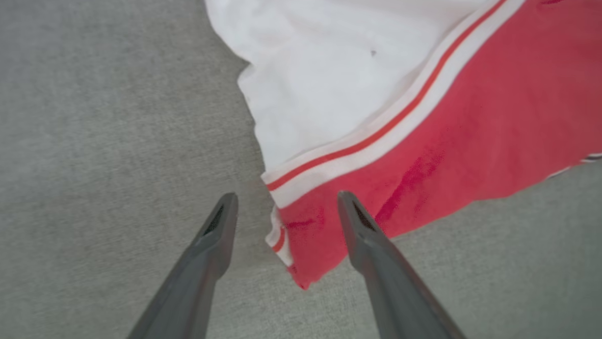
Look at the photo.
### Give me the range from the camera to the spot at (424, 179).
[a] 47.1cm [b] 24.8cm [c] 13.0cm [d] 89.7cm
c

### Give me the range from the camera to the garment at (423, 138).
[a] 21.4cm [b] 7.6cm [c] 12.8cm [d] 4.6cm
c

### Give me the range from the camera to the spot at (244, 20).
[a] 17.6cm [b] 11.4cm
b

